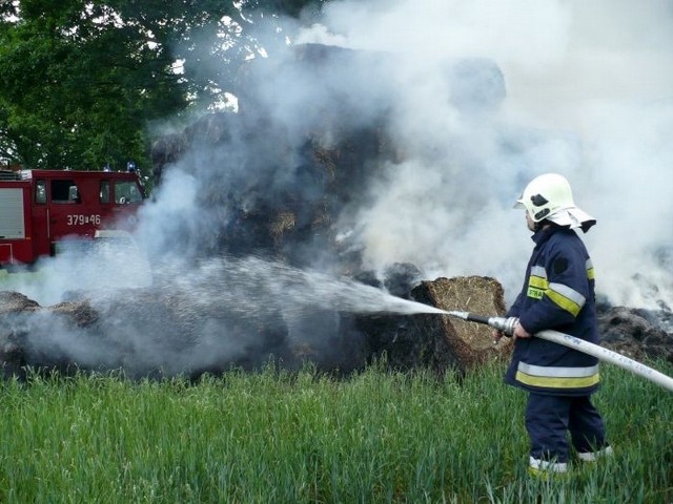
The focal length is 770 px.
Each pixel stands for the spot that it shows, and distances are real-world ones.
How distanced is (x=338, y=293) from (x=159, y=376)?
171cm

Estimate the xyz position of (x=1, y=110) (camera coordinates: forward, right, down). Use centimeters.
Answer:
(2445, -1069, -451)

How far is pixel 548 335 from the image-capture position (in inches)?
144

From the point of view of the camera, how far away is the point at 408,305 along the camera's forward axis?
203 inches

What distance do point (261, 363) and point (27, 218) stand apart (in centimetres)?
961

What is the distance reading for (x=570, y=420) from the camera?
3904 millimetres

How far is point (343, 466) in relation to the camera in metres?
3.35

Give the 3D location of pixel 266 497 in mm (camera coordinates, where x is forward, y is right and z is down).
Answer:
(3055, -279, 979)

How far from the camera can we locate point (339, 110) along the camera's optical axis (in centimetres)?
762

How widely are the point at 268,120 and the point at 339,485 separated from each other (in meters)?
5.28

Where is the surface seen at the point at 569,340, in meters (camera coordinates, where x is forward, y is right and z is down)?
(3.56, 1.08, 0.41)

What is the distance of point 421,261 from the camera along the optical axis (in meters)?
7.30

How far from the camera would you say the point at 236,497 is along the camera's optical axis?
10.7 feet

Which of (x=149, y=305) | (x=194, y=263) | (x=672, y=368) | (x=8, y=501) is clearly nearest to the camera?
(x=8, y=501)

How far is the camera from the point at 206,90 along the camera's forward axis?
620 inches

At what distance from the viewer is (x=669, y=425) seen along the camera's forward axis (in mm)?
4062

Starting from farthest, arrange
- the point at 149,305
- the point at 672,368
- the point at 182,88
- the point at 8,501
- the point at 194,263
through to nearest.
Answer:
1. the point at 182,88
2. the point at 194,263
3. the point at 149,305
4. the point at 672,368
5. the point at 8,501

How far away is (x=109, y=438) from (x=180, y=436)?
1.42 feet

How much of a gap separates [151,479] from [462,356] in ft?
10.7

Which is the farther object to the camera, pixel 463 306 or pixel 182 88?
pixel 182 88

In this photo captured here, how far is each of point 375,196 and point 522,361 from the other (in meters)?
3.95

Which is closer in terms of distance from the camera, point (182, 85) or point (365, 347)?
point (365, 347)

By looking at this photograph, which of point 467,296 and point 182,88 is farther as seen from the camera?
point 182,88
